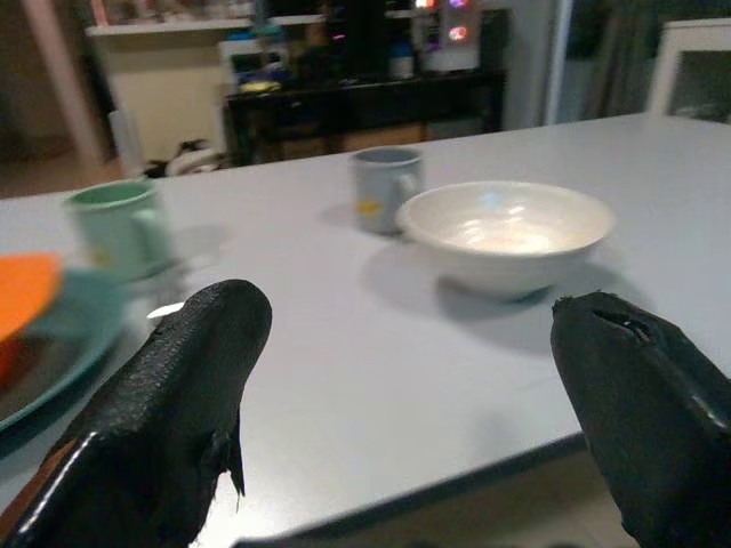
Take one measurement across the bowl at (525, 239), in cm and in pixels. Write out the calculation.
True size: about 12.5 cm
Edge pixels: (412, 239), (603, 239)
Size in pixels = 603 - 412 = 191 px
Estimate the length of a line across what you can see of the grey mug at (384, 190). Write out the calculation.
True size: about 6.8 cm
Edge pixels: (355, 193), (423, 188)
Size in pixels = sqrt((423 - 355)^2 + (193 - 188)^2) = 68 px
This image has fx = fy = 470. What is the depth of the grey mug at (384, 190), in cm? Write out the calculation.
Depth = focal length * true size / size in pixels = 470 * 6.8 / 68 = 47.0 cm
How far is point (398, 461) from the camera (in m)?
0.234
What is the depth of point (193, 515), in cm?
6.8
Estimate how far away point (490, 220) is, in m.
0.403
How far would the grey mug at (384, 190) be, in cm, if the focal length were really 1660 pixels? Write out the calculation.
Depth = focal length * true size / size in pixels = 1660 * 6.8 / 68 = 166.0 cm
